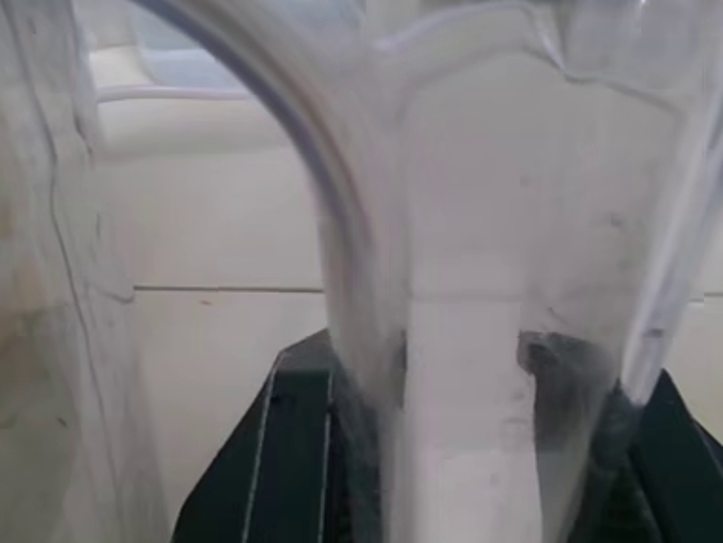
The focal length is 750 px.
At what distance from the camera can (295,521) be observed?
0.061m

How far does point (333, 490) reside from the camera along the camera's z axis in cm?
6.5

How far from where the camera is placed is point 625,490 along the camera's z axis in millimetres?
67

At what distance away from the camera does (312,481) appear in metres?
0.064

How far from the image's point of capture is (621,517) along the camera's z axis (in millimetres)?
67

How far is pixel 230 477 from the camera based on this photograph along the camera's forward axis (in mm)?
65

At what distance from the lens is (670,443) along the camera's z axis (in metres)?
0.071

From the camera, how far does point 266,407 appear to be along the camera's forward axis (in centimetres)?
7.1

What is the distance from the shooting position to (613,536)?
0.068 metres
